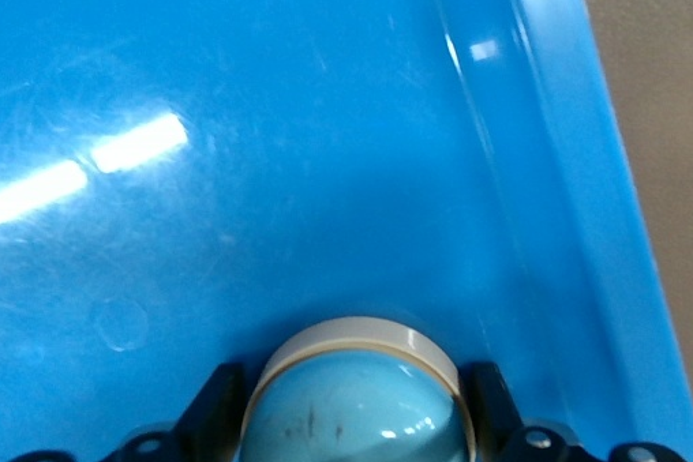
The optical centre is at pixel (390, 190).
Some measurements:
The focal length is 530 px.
Q: Starting at the gripper's fingertips, how far do you go along each camera axis (x right, y forward, z up) to get to the blue bell? Answer in centimeters as x, y, z.
A: 0.4, -5.1, 1.3
